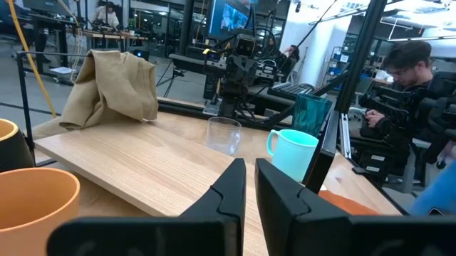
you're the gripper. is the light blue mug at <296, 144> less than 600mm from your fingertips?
yes
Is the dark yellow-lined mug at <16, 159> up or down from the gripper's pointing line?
down
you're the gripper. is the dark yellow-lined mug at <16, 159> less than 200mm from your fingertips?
no
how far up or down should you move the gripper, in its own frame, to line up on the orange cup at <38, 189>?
68mm down
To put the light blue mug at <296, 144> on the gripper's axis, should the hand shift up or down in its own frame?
down
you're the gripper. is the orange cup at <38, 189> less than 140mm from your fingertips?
no
